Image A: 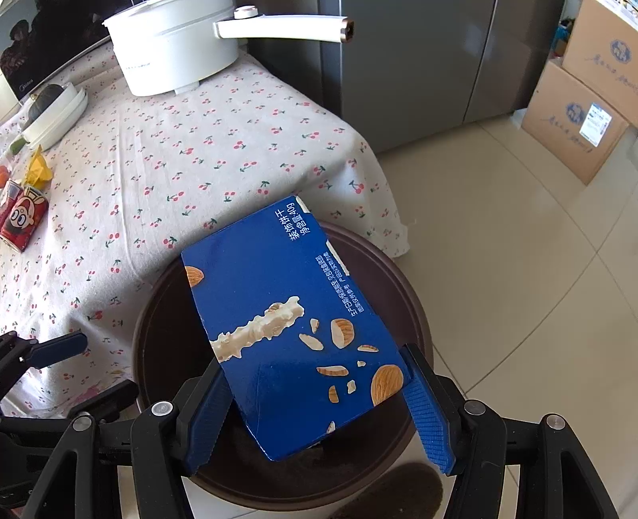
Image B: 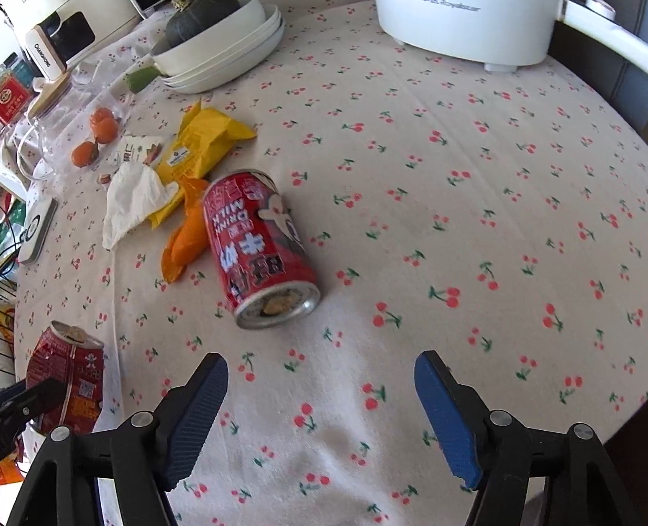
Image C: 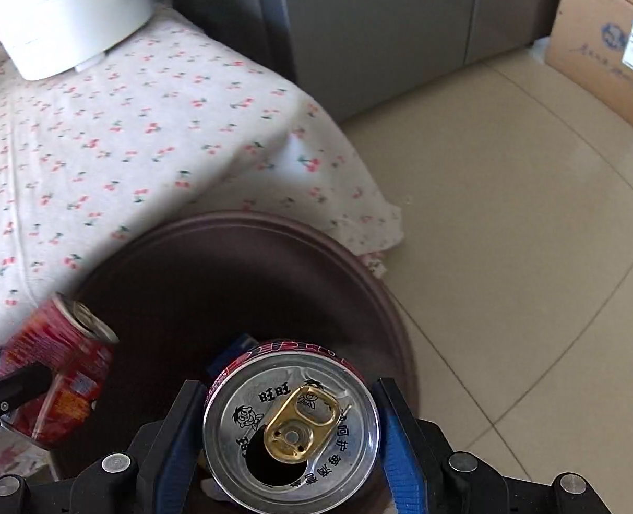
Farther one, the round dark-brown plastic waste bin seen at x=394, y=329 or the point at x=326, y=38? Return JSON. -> {"value": "point at x=326, y=38"}
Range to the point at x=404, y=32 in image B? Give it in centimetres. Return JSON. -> {"value_cm": 24.7}
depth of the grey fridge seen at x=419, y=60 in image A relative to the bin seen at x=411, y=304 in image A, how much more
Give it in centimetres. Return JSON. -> {"value_cm": 22.0}
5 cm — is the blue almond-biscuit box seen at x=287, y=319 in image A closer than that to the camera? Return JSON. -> {"value": false}
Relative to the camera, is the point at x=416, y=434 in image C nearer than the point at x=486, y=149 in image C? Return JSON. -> {"value": true}
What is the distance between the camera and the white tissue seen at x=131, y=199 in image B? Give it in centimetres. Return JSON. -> {"value_cm": 22.6}
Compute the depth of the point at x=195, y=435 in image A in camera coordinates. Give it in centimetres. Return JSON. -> {"value_cm": 6.5}
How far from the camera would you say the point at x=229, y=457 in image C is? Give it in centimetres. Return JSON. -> {"value_cm": 9.1}
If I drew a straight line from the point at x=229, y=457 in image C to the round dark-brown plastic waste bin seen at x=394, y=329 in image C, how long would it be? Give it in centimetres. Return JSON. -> {"value_cm": 14.7}
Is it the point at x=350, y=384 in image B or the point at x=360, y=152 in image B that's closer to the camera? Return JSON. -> {"value": "point at x=350, y=384 in image B"}
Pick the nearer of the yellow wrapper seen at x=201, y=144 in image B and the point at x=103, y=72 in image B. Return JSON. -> {"value": "yellow wrapper seen at x=201, y=144 in image B"}
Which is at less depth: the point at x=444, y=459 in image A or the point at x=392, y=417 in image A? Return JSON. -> {"value": "point at x=444, y=459 in image A"}
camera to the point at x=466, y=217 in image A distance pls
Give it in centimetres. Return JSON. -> {"value_cm": 58.5}
